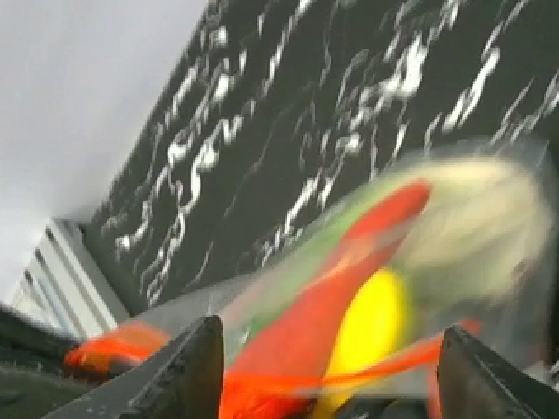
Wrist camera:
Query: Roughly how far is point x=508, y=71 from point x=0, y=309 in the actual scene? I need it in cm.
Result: About 31.5 centimetres apart.
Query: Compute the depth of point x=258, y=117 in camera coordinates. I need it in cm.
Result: I'd estimate 53.0 centimetres.
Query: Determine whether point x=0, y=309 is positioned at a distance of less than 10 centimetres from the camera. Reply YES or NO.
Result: NO.
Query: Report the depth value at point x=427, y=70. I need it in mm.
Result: Approximately 427 millimetres.
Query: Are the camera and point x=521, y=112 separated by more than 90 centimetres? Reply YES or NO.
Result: NO.
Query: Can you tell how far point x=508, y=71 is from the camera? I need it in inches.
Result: The depth is 15.3 inches.
